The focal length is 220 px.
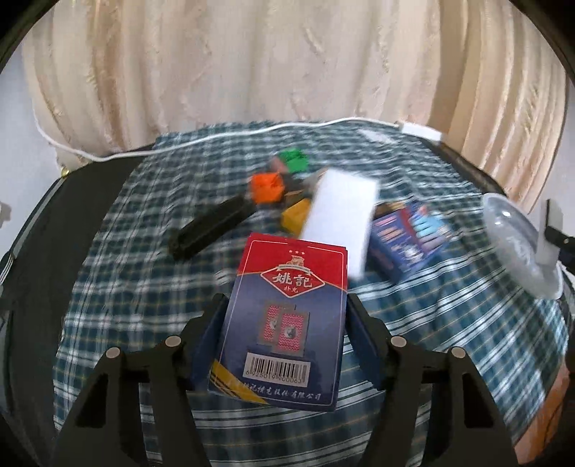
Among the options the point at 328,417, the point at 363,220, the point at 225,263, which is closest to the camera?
the point at 328,417

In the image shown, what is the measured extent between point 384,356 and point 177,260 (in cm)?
19.1

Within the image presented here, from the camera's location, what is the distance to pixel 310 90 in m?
0.429

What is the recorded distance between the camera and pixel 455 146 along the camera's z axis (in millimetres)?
477

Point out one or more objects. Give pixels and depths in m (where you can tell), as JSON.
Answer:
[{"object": "white cable", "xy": [216, 136]}, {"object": "blue card box", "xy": [410, 241], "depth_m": 0.180}, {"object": "black comb", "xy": [212, 226], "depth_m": 0.207}]

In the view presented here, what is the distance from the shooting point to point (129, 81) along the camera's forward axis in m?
0.293

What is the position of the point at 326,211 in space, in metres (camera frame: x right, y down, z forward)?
(0.035, -0.023, 0.175)

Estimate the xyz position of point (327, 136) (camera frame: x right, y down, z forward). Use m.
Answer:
(0.091, -0.218, 0.421)

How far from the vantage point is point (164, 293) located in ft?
0.556

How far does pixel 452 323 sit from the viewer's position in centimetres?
14.8

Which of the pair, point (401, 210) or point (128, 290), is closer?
point (128, 290)

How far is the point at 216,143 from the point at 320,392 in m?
0.431

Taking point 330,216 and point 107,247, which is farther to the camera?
point 107,247

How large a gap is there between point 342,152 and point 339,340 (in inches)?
13.61

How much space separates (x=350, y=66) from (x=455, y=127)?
38.1cm

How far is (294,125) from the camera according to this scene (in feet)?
1.505

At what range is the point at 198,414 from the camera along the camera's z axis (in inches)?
4.14

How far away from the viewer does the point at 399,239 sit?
181 millimetres
